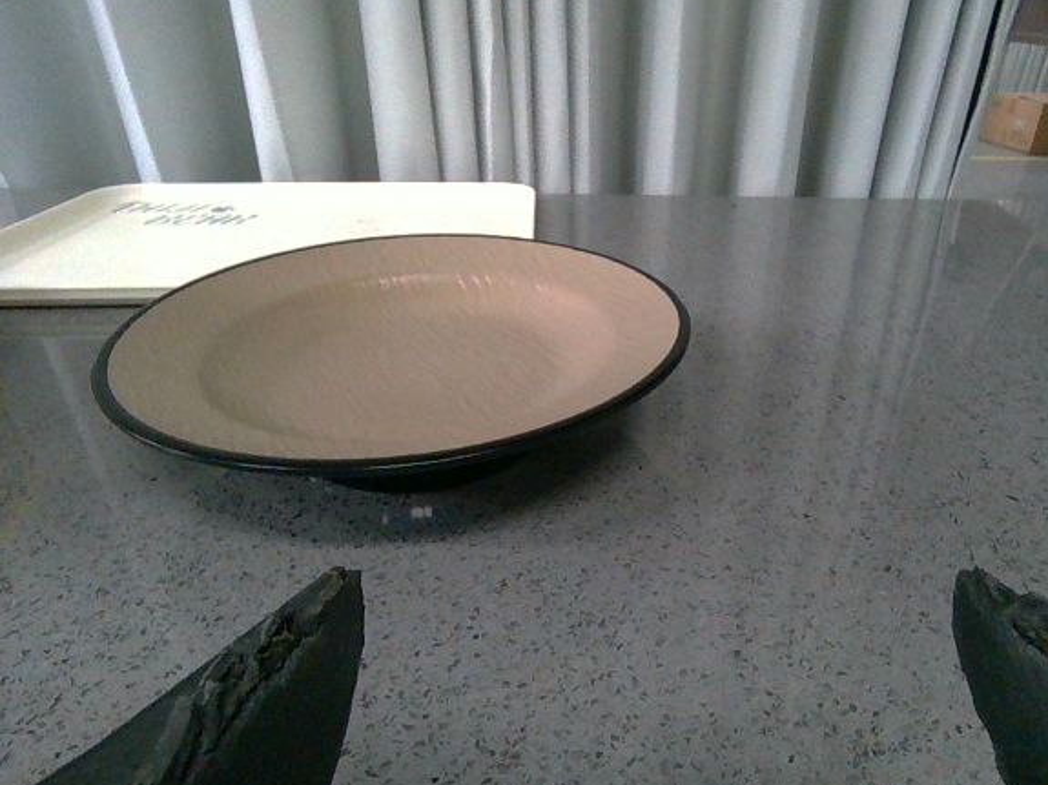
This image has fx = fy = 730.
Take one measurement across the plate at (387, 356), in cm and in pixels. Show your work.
True span ≈ 20.9 cm
Edges: (96, 395), (687, 319)
Span in the image = √((687 − 96)² + (395 − 319)²) = 596 px
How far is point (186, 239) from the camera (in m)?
0.54
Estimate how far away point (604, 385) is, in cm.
25.8
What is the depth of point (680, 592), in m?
0.23
